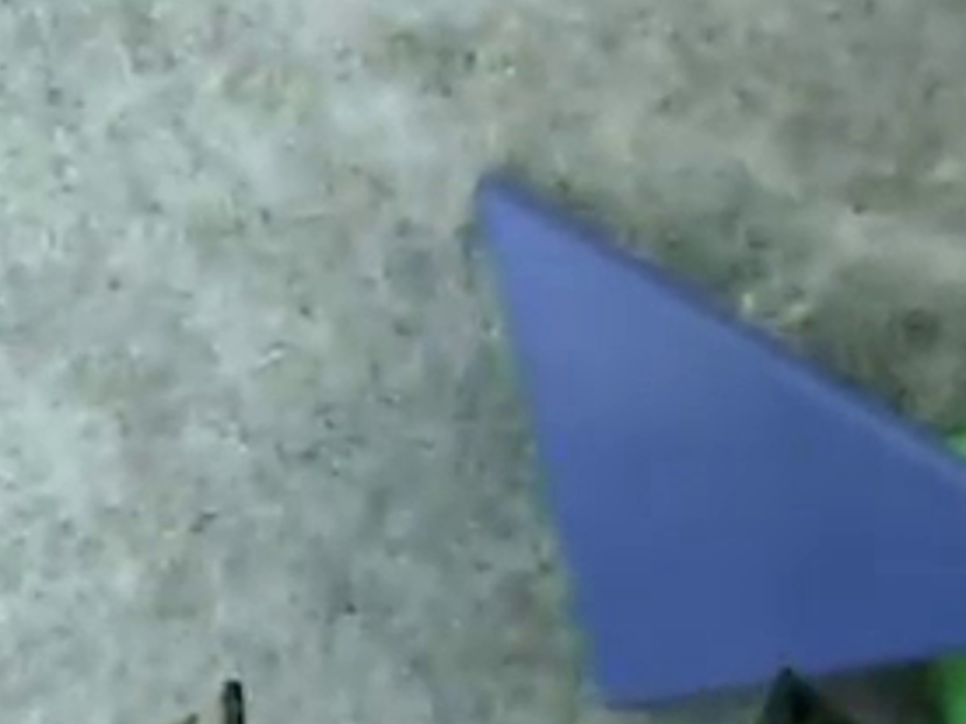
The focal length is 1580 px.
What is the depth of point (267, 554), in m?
0.149
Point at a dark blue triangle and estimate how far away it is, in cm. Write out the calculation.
Position in the image: (757, 519)
Edge pixels: (649, 700), (842, 383)
Size in pixels = √((842 - 649)² + (700 - 383)²) = 371 px
Actual size ≈ 3.1 cm
Distance = focal length × actual size / size in pixels = 1580 × 3.1 / 371 = 13.2 cm
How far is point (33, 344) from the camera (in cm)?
14.8
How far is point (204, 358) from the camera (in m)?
0.148
